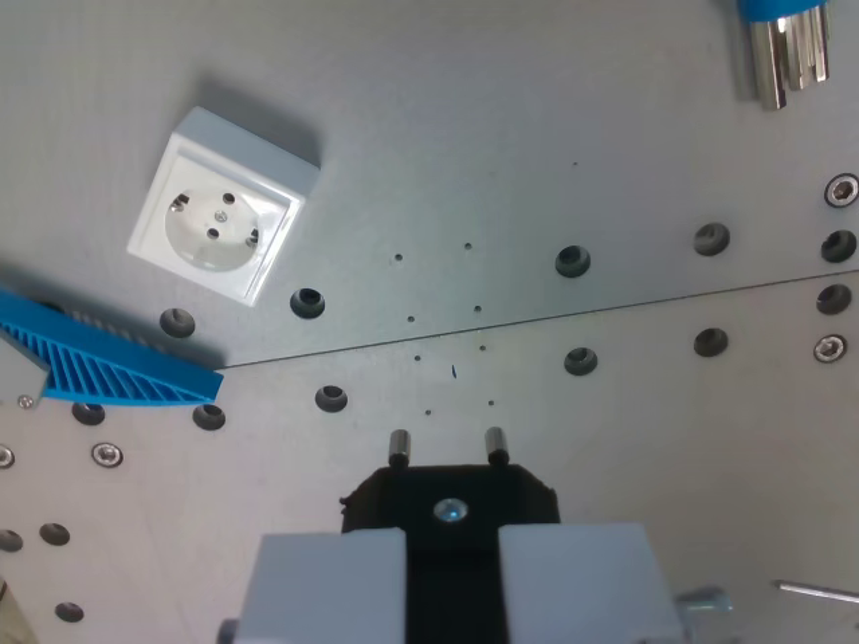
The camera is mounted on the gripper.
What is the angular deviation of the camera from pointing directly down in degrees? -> 27
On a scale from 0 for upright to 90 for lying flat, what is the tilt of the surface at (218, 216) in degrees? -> 85
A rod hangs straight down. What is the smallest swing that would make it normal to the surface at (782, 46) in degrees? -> 12
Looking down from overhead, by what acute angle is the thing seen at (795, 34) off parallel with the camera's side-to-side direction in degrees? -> 72
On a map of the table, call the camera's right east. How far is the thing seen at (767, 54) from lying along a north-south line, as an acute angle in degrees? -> 17
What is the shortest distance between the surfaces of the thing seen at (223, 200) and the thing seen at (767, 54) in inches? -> 7.8
